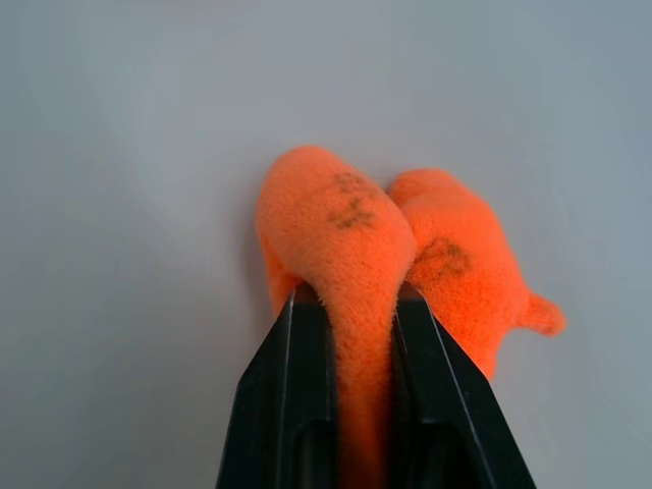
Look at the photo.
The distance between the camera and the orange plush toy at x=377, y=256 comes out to 0.075 m.
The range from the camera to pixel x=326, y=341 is 0.063 m.
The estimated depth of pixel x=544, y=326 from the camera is 0.135 m.
